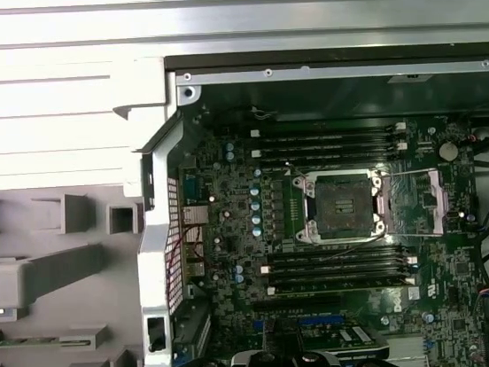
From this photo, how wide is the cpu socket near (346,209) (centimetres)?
roughly 8.4 cm

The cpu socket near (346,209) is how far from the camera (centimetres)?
I'd estimate 36.3 cm.

